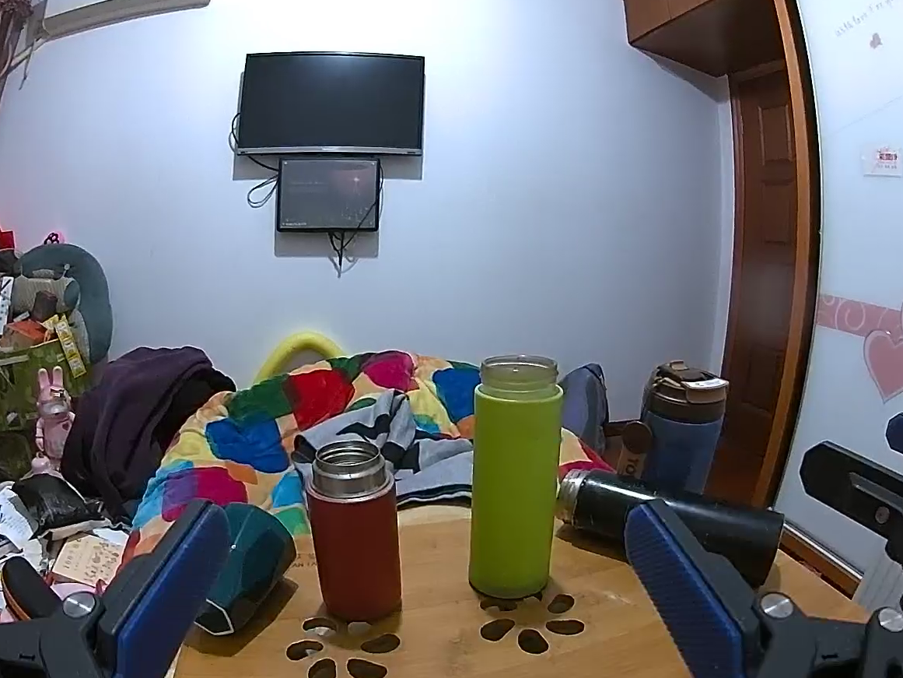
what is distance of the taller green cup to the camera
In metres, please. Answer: 0.310 m
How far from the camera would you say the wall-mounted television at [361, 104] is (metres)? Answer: 1.697 m
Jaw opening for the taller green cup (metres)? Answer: 0.059 m
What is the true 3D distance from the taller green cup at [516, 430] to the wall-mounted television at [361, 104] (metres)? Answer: 1.795 m
